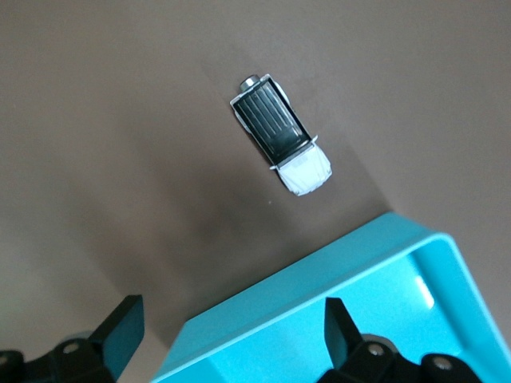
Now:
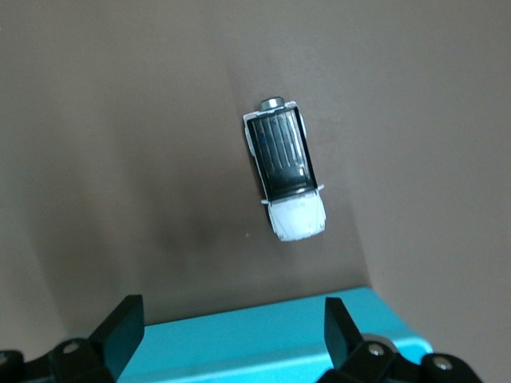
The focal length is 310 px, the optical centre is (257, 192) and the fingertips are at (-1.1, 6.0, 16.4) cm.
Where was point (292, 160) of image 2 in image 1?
[282, 123]
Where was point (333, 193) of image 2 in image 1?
[330, 140]
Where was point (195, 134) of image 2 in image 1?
[196, 133]
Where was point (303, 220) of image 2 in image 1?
[311, 172]
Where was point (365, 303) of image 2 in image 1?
[390, 225]
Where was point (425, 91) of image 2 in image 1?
[379, 18]
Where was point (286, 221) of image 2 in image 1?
[296, 178]
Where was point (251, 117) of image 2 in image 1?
[236, 100]
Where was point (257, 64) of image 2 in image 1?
[225, 54]
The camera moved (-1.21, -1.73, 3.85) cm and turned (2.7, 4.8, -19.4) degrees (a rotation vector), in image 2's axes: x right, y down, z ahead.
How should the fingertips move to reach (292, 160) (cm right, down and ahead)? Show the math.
Same point in image 1: (282, 123)
Lens distortion: small
With the camera's turn undone = (282, 123) rotated by (-2.7, -4.8, 19.4) degrees = (275, 146)
Disparity in x = 275 - 292 = -17 px
Pixels from centre = 275 - 257 = 18 px
Depth = (focal length * move right - pixels from centre * move ahead) / disparity = (310 * (-1.21) - 18 * 3.85) / (-17) = (-375.1 - 69.3) / (-17) = -444.4 / (-17) = 26.1 cm
Right of the camera = (x - centre x) * depth / focal length = (292 - 257) * 26.1 / 310 = 2.9 cm
Down from the camera = (y - centre y) * depth / focal length = (160 - 192) * 26.1 / 310 = -2.7 cm
Offset = (right, down, depth) - fingertips = (2.9, -2.7, 26.1) - (-1.1, 6.0, 16.4) = (4.0, -8.7, 9.7) cm
Between the fingers? no
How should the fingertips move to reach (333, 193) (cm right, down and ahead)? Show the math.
Same point in image 1: (330, 140)
Lens distortion: small
With the camera's turn undone = (330, 140) rotated by (-2.7, -4.8, 19.4) degrees = (314, 178)
Disparity in x = 314 - 333 = -19 px
Pixels from centre = 314 - 257 = 57 px
Depth = (focal length * move right - pixels from centre * move ahead) / disparity = (310 * (-1.21) - 57 * 3.85) / (-19) = (-375.1 - 219.45) / (-19) = -594.55 / (-19) = 31.3 cm
Right of the camera = (x - centre x) * depth / focal length = (333 - 257) * 31.3 / 310 = 7.7 cm
Down from the camera = (y - centre y) * depth / focal length = (193 - 192) * 31.3 / 310 = 0.1 cm
Offset = (right, down, depth) - fingertips = (7.7, 0.1, 31.3) - (-1.1, 6.0, 16.4) = (8.8, -5.9, 14.9) cm
Between the fingers? no
